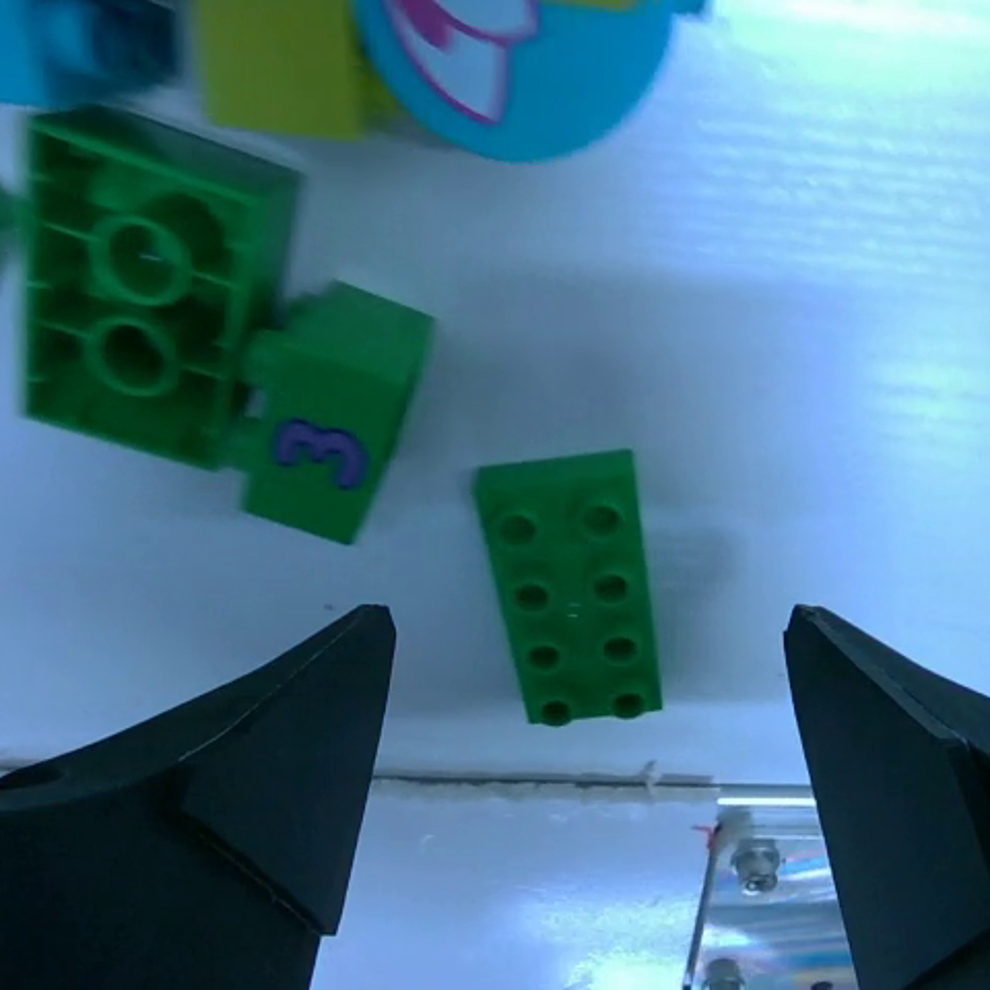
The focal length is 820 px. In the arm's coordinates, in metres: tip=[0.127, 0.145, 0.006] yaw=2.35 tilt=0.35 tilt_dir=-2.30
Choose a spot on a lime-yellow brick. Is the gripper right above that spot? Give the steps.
Lime-yellow brick: at (287, 71)
Going straight down, the gripper lands at: (589, 577)
Gap right in the picture ≈ -0.035 m
Gap up in the picture ≈ 0.090 m
Picture right, in the arm's axes = (cos(yaw), sin(yaw)) = (cos(2.35), sin(2.35)) = (-0.703, 0.711)
Picture up, in the arm's axes = (-sin(yaw), cos(yaw)) = (-0.711, -0.703)
Move = gap right × picture right + gap up × picture up = -0.035 × (-0.703, 0.711) + 0.090 × (-0.711, -0.703) = (-0.039, -0.088) m
New position = tip + move = (0.127, 0.145) + (-0.039, -0.088) = (0.088, 0.057) m
Length of the move = √((-0.039)² + (-0.088)²) = 0.096 m
Lined up (within 0.02 m)? 0.096 ≥ 0.02, so no
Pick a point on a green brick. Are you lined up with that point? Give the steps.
Green brick: at (562, 526)
Going straight down, the gripper lands at: (589, 577)
Gap right in the picture ≈ -0.005 m
Gap up in the picture ≈ 0.011 m
Picture right, in the arm's axes = (cos(yaw), sin(yaw)) = (cos(2.35), sin(2.35)) = (-0.703, 0.711)
Picture up, in the arm's axes = (-sin(yaw), cos(yaw)) = (-0.711, -0.703)
Move = gap right × picture right + gap up × picture up = -0.005 × (-0.703, 0.711) + 0.011 × (-0.711, -0.703) = (-0.004, -0.011) m
New position = tip + move = (0.127, 0.145) + (-0.004, -0.011) = (0.123, 0.134) m
Length of the move = √((-0.004)² + (-0.011)²) = 0.012 m
Lined up (within 0.02 m)? 0.012 < 0.02, so yes
